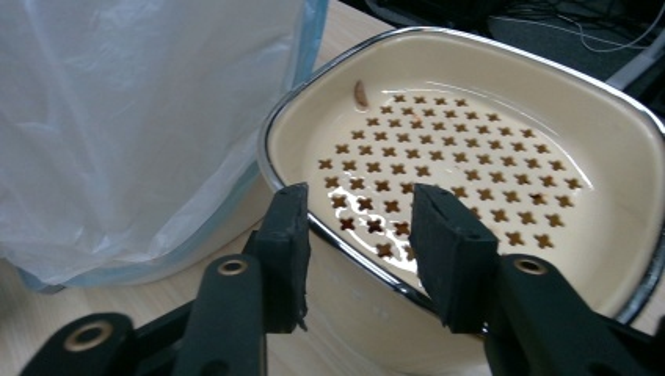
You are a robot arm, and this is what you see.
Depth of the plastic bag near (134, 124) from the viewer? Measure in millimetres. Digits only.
114
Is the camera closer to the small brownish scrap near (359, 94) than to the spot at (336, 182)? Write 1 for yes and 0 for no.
0
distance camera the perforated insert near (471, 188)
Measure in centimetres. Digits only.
14.6
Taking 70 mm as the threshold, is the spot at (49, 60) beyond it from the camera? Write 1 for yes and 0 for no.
1
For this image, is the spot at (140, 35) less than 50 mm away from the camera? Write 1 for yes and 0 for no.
0
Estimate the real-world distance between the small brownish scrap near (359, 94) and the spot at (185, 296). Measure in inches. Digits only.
6.8
